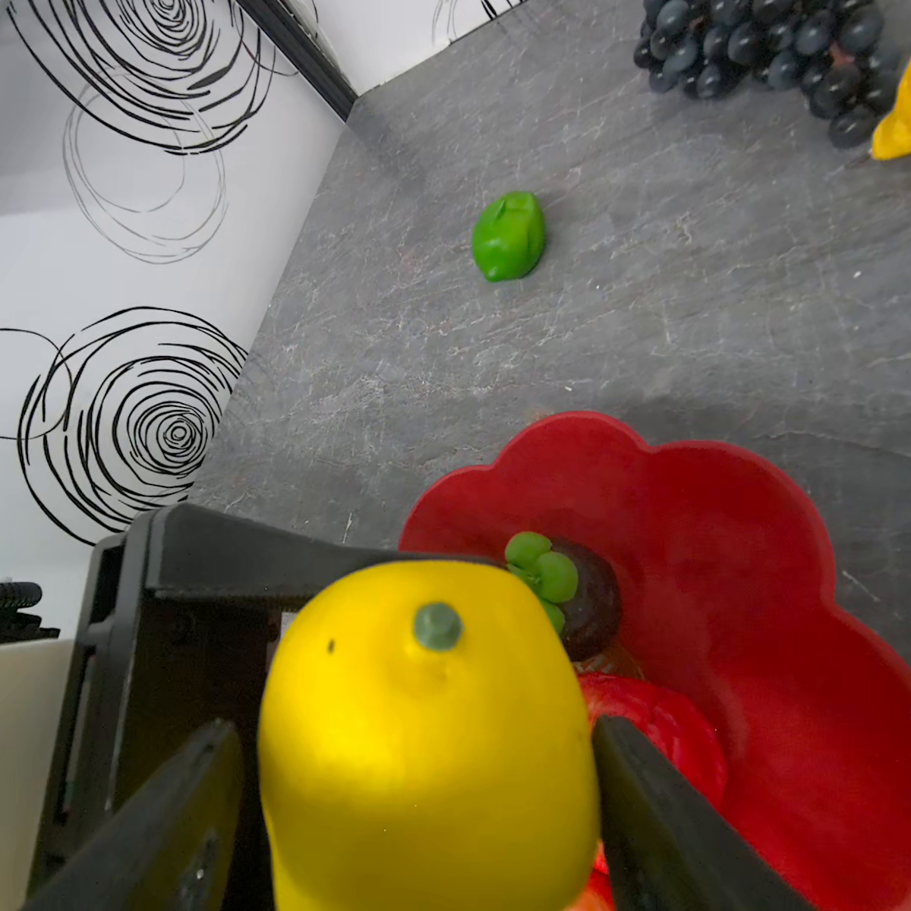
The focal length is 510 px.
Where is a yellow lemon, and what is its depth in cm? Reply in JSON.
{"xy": [431, 799], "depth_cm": 7.0}
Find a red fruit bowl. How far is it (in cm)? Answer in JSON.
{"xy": [846, 792], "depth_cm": 17.4}
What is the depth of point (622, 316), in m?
0.329
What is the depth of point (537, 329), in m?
0.374
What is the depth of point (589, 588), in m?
0.236
